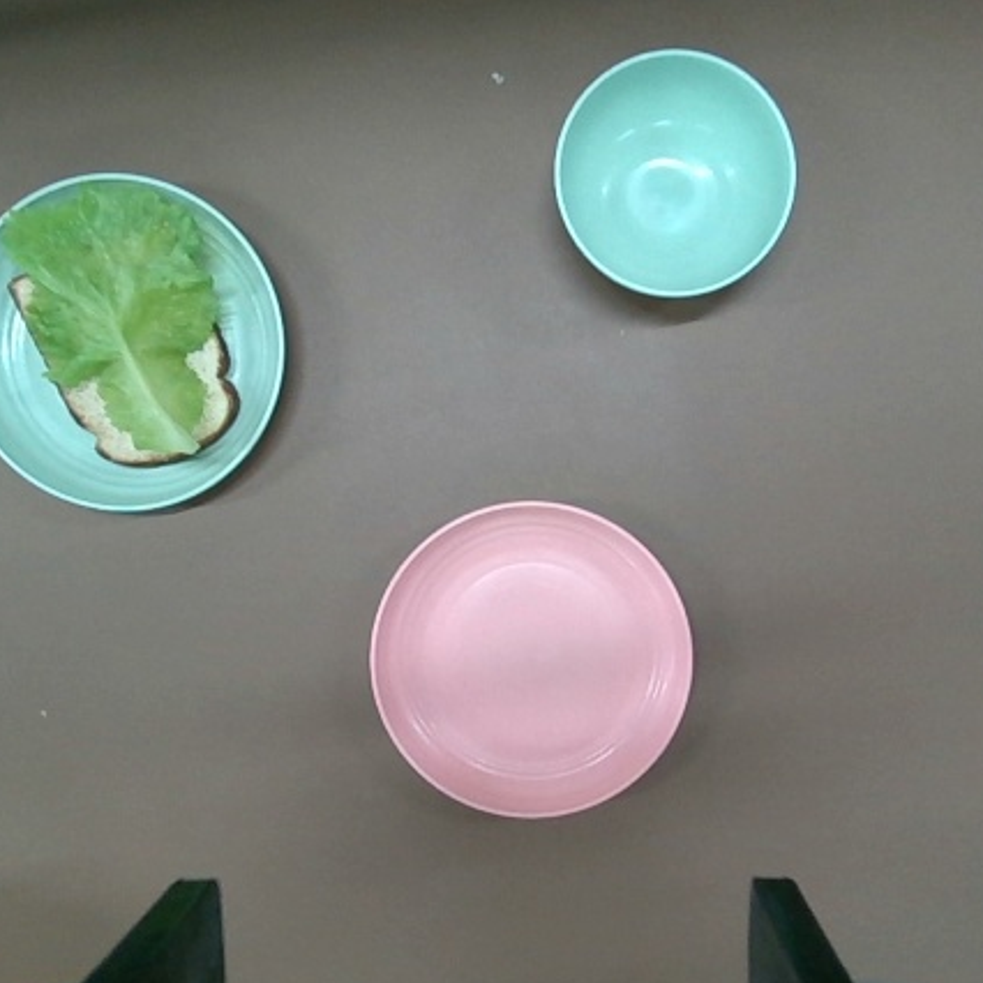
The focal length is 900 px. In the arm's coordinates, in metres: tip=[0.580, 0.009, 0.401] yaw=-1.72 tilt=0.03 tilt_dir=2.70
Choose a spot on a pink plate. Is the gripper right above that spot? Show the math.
Pink plate: at (529, 656)
Where the gripper would land: (535, 583)
Gap right in the picture ≈ -0.005 m
Gap up in the picture ≈ -0.047 m
Picture right, in the arm's axes = (cos(yaw), sin(yaw)) = (cos(-1.72), sin(-1.72)) = (-0.149, -0.989)
Picture up, in the arm's axes = (-sin(yaw), cos(yaw)) = (0.989, -0.149)
Move = gap right × picture right + gap up × picture up = -0.005 × (-0.149, -0.989) + (-0.047) × (0.989, -0.149) = (-0.046, 0.012) m
Goal = tip + move = (0.580, 0.009) + (-0.046, 0.012) = (0.534, 0.021) m
Length of the move = √((-0.046)² + 0.012²) = 0.048 m
Lined up (within 0.02 m)? 0.048 ≥ 0.02, so no
